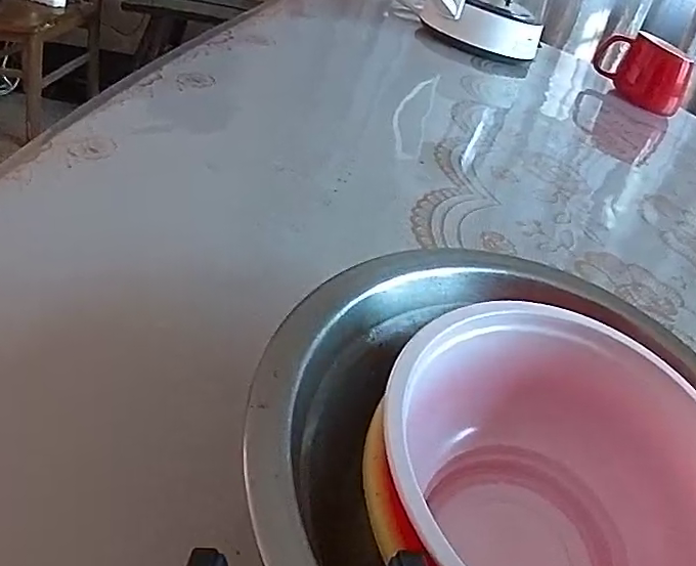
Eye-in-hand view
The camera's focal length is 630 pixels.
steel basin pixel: column 279, row 425
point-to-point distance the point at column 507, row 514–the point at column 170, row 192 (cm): 21
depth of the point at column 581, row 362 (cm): 18
